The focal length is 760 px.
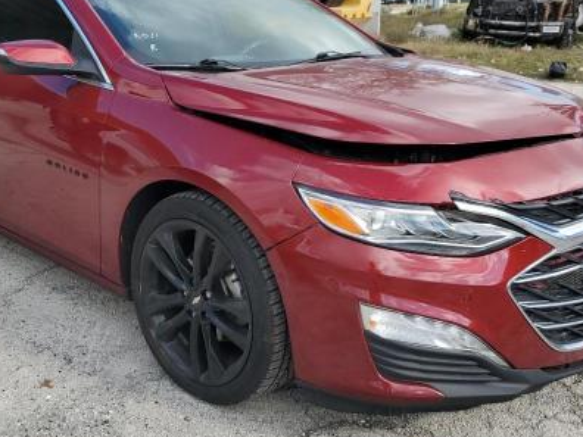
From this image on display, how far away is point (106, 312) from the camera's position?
3.46 m

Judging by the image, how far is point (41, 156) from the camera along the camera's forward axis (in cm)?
320

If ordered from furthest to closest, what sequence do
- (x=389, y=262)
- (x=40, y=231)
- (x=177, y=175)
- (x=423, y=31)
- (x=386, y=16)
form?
(x=386, y=16) → (x=423, y=31) → (x=40, y=231) → (x=177, y=175) → (x=389, y=262)

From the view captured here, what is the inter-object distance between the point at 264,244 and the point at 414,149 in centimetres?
55

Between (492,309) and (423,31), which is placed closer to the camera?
(492,309)

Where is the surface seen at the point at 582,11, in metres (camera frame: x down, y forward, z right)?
(-4.49, 16.63, 6.27)

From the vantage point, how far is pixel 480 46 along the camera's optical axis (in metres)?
15.3

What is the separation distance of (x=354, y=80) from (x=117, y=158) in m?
0.96

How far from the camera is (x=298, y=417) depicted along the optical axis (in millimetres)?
2727

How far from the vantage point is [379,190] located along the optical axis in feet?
7.32

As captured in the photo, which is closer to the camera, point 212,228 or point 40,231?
point 212,228

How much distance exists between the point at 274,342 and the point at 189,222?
1.69 feet

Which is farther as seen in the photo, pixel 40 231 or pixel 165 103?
pixel 40 231

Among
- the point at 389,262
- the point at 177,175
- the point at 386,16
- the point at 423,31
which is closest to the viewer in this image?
the point at 389,262

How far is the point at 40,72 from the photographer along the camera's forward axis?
9.71ft

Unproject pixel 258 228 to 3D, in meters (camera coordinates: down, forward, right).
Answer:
(0.03, 2.40, -0.11)

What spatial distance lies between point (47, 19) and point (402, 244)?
2.00m

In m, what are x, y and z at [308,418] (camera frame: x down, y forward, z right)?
(0.70, 2.72, 0.06)

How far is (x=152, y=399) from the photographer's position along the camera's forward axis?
9.14 ft

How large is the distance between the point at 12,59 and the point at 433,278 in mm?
1852

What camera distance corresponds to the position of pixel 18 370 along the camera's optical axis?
2.95 m

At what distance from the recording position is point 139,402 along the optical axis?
9.08 ft

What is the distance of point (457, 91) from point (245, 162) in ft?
2.97
